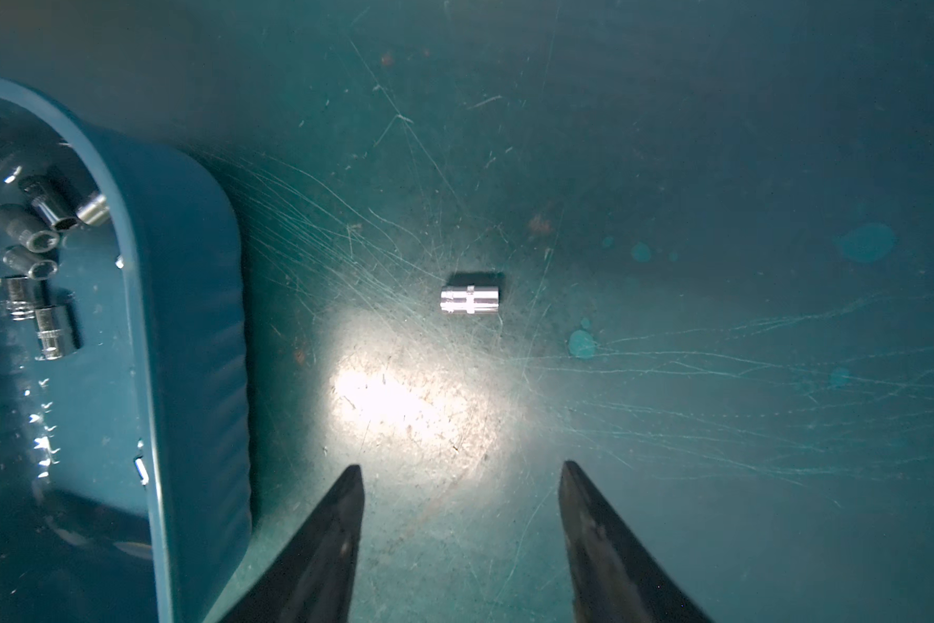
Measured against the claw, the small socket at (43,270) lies left.
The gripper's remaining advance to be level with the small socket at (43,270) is 10.9 centimeters.
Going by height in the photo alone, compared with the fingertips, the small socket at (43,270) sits higher.
